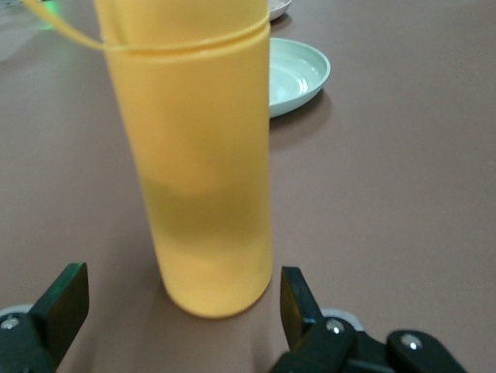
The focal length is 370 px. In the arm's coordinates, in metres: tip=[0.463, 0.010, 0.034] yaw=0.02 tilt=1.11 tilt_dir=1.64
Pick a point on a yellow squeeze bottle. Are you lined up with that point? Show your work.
Yellow squeeze bottle: pixel (182, 6)
Going straight down, the gripper lands at: (199, 332)
Error right in the image ≈ 0.015 m (measured parallel to the ground, though from here the point appears left of the landing spot)
Error up in the image ≈ 0.008 m
Image right, in the arm's axes = (cos(yaw), sin(yaw)) = (cos(0.02), sin(0.02)) = (1.000, 0.020)
Image up, in the arm's axes = (-sin(yaw), cos(yaw)) = (-0.020, 1.000)
Move = error right × image right + error up × image up = 0.015 × (1.000, 0.020) + 0.008 × (-0.020, 1.000) = (0.015, 0.008) m
Goal = tip + move = (0.463, 0.010) + (0.015, 0.008) = (0.478, 0.018) m
Distance to move = √(0.015² + 0.008²) = 0.017 m
Lined up (within 0.02 m)? 0.017 < 0.02, so yes
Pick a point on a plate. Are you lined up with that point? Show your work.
Plate: pixel (300, 69)
Going straight down, the gripper lands at: (199, 332)
Error right in the image ≈ 0.114 m
Error up in the image ≈ 0.293 m
Image right, in the arm's axes = (cos(yaw), sin(yaw)) = (cos(0.02), sin(0.02)) = (1.000, 0.020)
Image up, in the arm's axes = (-sin(yaw), cos(yaw)) = (-0.020, 1.000)
Move = error right × image right + error up × image up = 0.114 × (1.000, 0.020) + 0.293 × (-0.020, 1.000) = (0.108, 0.295) m
Goal = tip + move = (0.463, 0.010) + (0.108, 0.295) = (0.571, 0.305) m
Distance to move = √(0.108² + 0.295²) = 0.314 m
Lined up (within 0.02 m)? 0.314 ≥ 0.02, so no
